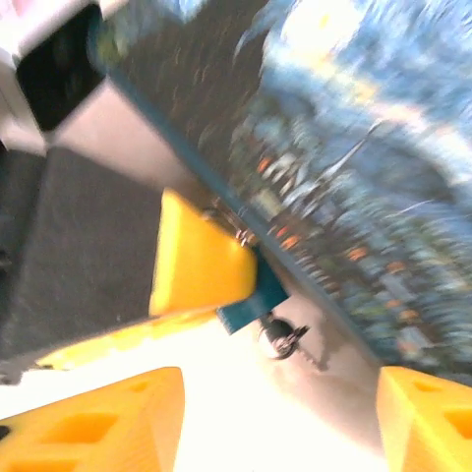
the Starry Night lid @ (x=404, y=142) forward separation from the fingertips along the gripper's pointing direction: 4cm.
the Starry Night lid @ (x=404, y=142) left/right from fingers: Right: 3cm.
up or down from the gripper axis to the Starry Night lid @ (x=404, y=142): Up.
